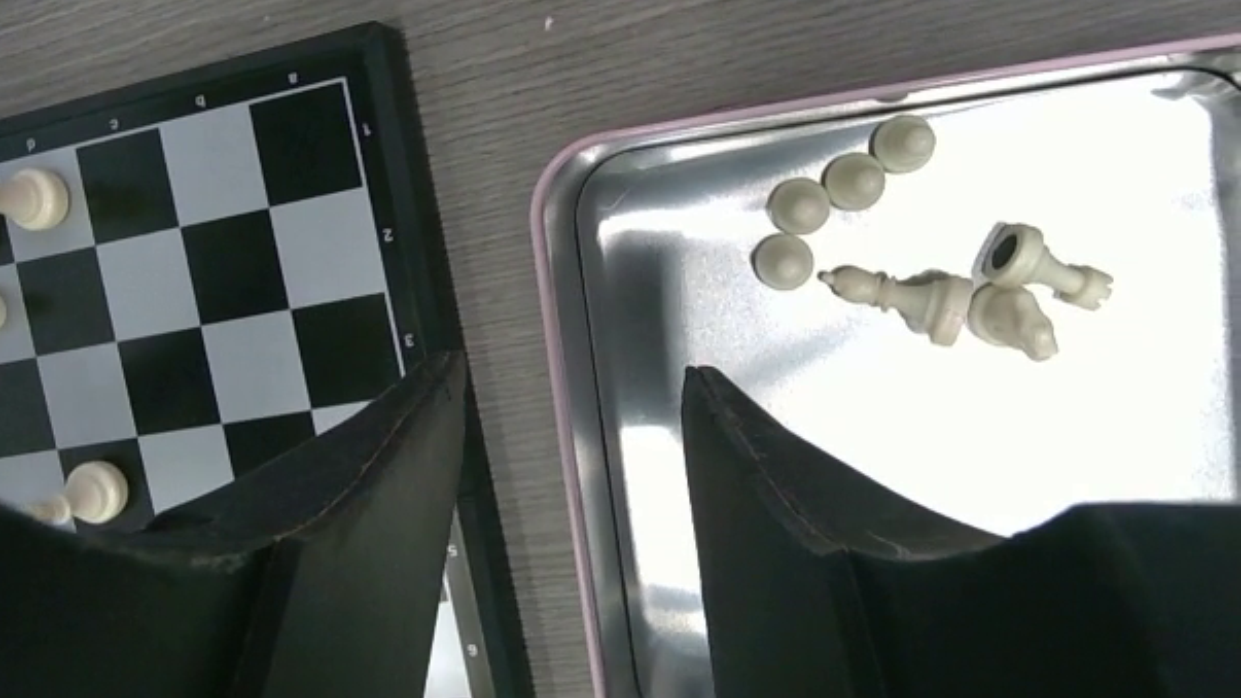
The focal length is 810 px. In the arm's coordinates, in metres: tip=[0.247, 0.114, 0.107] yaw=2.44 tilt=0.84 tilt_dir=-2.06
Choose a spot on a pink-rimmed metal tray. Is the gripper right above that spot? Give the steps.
Pink-rimmed metal tray: at (552, 330)
Going straight down, the gripper lands at: (645, 328)
Error right in the image ≈ -0.015 m
Error up in the image ≈ 0.005 m
Image right, in the arm's axes = (cos(yaw), sin(yaw)) = (cos(2.44), sin(2.44)) = (-0.764, 0.645)
Image up, in the arm's axes = (-sin(yaw), cos(yaw)) = (-0.645, -0.764)
Move = error right · image right + error up · image up = -0.015 · (-0.764, 0.645) + 0.005 · (-0.645, -0.764) = (0.008, -0.013) m
Target = tip + move = (0.247, 0.114) + (0.008, -0.013) = (0.255, 0.101) m
Length of the move = √(0.008² + (-0.013)²) = 0.015 m
Lined up (within 0.02 m)? 0.015 < 0.02, so yes
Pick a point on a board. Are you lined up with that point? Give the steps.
Board: at (231, 256)
Going straight down, the gripper lands at: (645, 328)
Error right in the image ≈ -0.127 m
Error up in the image ≈ 0.020 m
Image right, in the arm's axes = (cos(yaw), sin(yaw)) = (cos(2.44), sin(2.44)) = (-0.764, 0.645)
Image up, in the arm's axes = (-sin(yaw), cos(yaw)) = (-0.645, -0.764)
Move = error right · image right + error up · image up = -0.127 · (-0.764, 0.645) + 0.020 · (-0.645, -0.764) = (0.084, -0.097) m
Target = tip + move = (0.247, 0.114) + (0.084, -0.097) = (0.331, 0.017) m
Length of the move = √(0.084² + (-0.097)²) = 0.128 m
Lined up (within 0.02 m)? 0.128 ≥ 0.02, so no
